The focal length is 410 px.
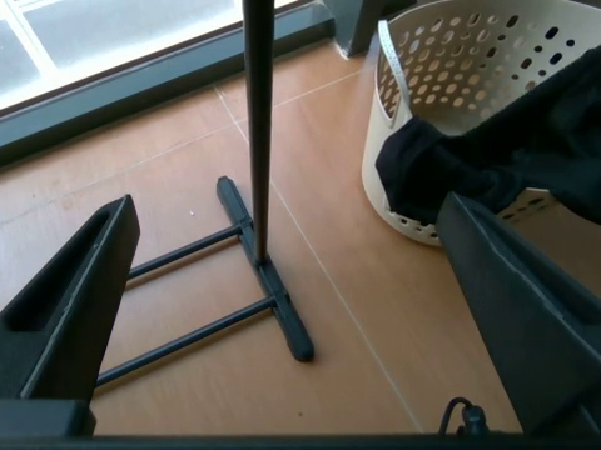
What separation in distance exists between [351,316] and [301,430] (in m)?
0.223

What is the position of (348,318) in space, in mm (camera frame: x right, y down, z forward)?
(90, 179, 794)

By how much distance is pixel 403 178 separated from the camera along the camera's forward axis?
1.930ft

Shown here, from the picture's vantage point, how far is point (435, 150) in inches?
22.02

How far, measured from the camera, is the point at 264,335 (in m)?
0.770

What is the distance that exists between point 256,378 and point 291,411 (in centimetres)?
8.5

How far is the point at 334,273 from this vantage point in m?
0.816

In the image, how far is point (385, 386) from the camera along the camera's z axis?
75.0cm

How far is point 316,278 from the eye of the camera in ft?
2.683

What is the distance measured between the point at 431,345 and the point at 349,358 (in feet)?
0.509

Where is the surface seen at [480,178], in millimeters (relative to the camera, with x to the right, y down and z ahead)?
(235, -62, 563)

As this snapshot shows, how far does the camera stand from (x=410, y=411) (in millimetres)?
737

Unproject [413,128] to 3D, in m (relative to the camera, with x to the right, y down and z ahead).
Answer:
(0.148, -0.129, 0.557)

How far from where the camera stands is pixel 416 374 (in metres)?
0.764

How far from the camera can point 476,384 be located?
29.97 inches

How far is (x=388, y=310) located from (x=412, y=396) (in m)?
0.157

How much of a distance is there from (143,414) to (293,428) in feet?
0.891

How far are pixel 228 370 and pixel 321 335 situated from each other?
18.5 centimetres
